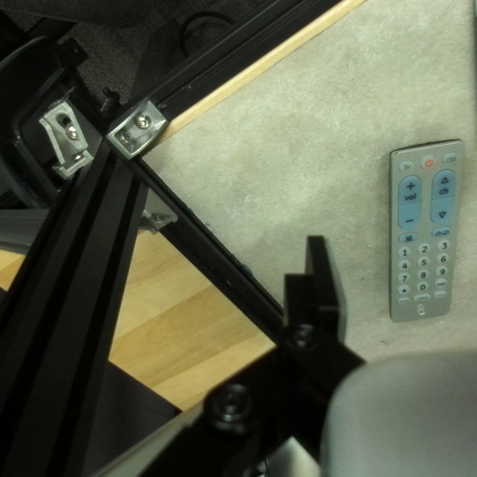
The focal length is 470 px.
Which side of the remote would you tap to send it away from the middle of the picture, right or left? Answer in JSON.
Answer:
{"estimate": "left"}
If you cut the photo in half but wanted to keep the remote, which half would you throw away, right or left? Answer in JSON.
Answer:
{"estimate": "left"}
